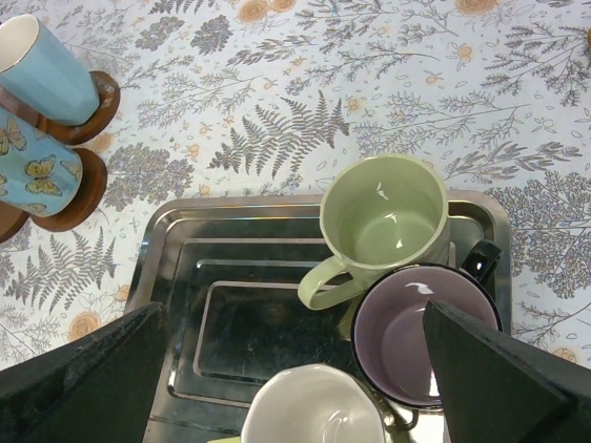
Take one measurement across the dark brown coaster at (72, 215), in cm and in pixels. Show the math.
Real size ≈ 10.2 cm
Edges: (53, 231), (98, 156)
Size in pixels = √((98 − 53)² + (231 − 156)²) = 87 px
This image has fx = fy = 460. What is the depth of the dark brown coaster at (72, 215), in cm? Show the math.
Depth = focal length × real size ÷ size in pixels = 460 × 10.2 ÷ 87 = 53.9 cm
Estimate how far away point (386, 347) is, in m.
0.306
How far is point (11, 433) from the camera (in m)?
0.070
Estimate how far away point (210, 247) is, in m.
0.455
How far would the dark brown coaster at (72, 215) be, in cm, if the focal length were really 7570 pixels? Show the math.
Depth = focal length × real size ÷ size in pixels = 7570 × 10.2 ÷ 87 = 887.5 cm
